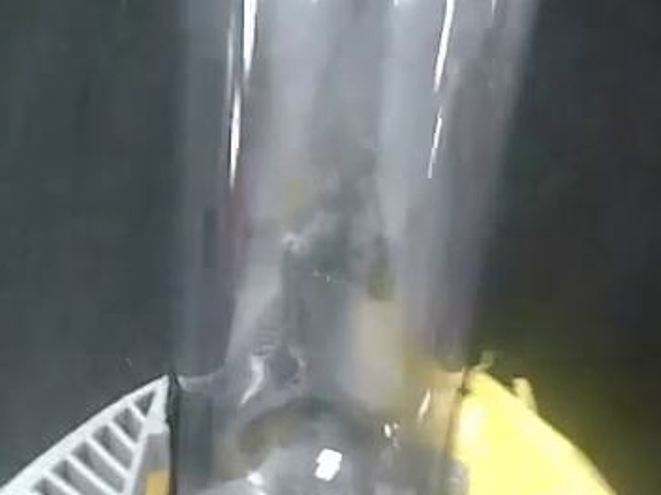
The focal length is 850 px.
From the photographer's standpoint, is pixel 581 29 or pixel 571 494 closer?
pixel 571 494

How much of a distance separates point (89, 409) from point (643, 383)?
4.81 inches

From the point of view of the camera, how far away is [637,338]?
0.181 meters

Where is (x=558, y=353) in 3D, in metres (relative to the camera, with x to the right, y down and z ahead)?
(0.048, 0.023, 0.183)

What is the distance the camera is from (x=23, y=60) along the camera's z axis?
0.206 meters

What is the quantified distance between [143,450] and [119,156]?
10.6 centimetres

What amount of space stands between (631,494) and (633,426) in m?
0.014

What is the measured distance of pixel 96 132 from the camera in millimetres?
201

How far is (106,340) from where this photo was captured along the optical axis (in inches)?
7.72

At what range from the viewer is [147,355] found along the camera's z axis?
194 millimetres

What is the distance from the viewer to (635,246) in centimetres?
18.3

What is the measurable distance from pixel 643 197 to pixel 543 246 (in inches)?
0.88

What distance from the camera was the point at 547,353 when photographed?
18.3 cm

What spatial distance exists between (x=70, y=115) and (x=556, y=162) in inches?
4.42

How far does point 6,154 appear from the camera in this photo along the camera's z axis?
0.671ft

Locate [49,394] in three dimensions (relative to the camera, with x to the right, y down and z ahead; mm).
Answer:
(-66, 35, 197)

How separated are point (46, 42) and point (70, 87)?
0.013 metres

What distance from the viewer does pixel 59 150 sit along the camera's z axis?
0.202 m

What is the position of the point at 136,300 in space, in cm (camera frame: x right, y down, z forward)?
(-4.5, 1.2, 19.6)
